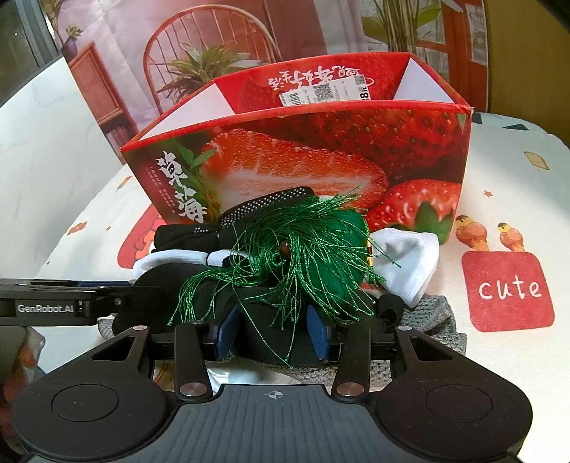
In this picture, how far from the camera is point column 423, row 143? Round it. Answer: about 6 inches
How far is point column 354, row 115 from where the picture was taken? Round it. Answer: about 6 inches
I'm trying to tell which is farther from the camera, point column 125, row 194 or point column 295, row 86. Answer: point column 125, row 194
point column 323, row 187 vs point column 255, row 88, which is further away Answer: point column 255, row 88
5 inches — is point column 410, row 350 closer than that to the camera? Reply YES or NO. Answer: YES
